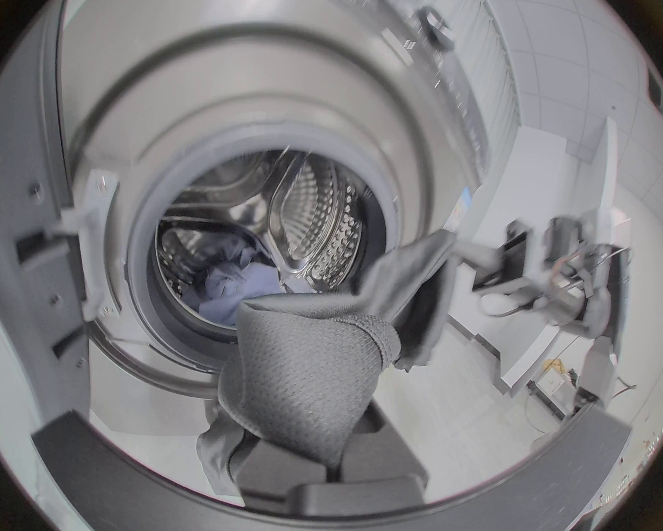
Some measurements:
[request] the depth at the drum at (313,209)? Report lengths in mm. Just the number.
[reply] 508
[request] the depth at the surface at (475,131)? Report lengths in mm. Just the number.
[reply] 201
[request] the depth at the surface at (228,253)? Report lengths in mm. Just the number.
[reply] 465
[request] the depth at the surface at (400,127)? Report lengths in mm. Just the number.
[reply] 166
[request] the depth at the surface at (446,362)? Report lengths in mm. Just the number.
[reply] 1233
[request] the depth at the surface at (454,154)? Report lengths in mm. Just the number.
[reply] 211
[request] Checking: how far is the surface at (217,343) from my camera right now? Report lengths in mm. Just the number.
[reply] 245
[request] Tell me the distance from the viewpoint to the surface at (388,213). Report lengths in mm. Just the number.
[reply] 216
